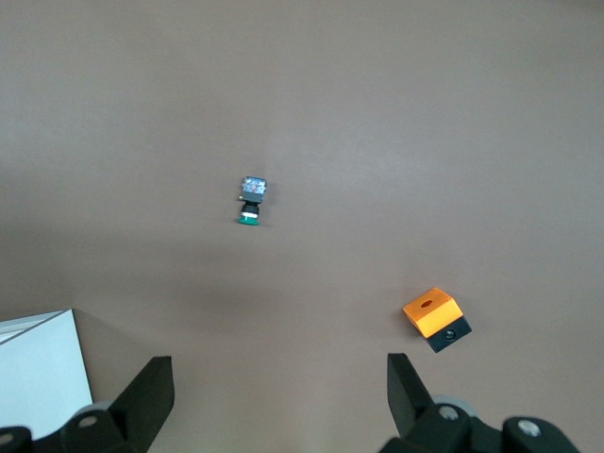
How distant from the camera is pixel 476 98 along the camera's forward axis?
0.622m

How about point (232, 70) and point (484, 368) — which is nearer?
point (232, 70)

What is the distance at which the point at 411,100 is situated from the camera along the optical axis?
0.620 meters

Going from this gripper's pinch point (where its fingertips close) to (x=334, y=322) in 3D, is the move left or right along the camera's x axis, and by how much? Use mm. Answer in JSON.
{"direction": "right", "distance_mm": 65}

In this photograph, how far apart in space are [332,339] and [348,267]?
0.440 feet

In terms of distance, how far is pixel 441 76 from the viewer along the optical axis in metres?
0.617

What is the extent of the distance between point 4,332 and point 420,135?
72.0cm

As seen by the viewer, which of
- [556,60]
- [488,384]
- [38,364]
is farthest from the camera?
[488,384]

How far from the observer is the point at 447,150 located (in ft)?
2.067

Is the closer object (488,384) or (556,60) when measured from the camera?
(556,60)

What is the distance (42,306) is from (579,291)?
0.962 metres

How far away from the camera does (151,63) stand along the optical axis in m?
0.606

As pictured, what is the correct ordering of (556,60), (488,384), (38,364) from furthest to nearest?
1. (488,384)
2. (556,60)
3. (38,364)

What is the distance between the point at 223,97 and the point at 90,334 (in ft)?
1.569

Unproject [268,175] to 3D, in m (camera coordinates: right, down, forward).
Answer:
(-0.061, -0.091, 0.628)

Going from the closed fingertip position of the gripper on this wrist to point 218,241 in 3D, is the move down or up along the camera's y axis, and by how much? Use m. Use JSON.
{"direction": "up", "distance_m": 0.037}

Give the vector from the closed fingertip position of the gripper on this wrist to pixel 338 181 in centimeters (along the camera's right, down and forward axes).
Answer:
(6.9, -14.0, 46.7)

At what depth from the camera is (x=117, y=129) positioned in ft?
2.018

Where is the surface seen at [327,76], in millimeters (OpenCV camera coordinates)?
(40, -255, 613)

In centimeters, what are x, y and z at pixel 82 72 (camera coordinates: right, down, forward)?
(-37.1, -26.1, 60.5)

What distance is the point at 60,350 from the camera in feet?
1.926

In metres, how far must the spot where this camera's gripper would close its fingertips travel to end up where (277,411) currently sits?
0.579

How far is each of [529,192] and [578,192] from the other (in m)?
0.089

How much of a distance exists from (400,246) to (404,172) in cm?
13.0

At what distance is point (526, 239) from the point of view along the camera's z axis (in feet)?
2.122

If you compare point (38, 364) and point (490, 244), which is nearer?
point (38, 364)

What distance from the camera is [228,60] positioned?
608 mm
